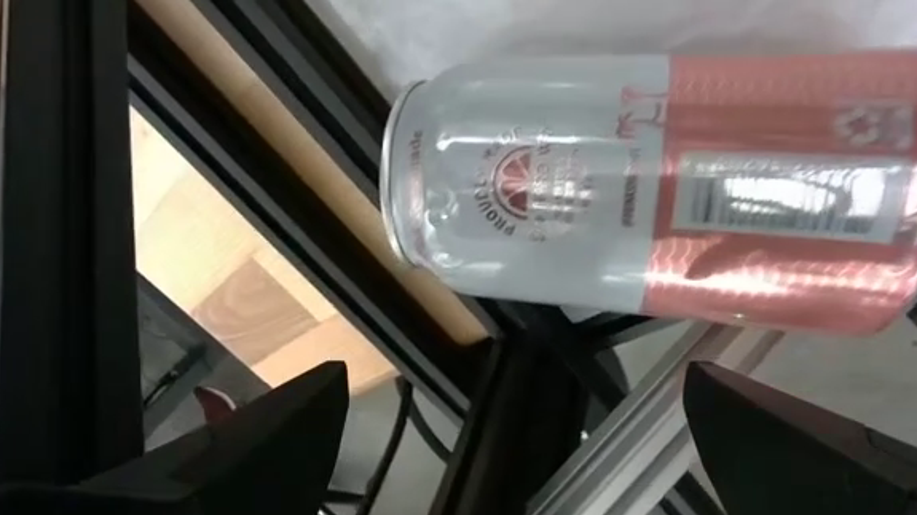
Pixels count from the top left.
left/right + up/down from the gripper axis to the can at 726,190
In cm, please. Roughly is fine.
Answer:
Right 4 cm; up 4 cm
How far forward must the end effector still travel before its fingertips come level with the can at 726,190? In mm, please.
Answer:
Around 9 mm
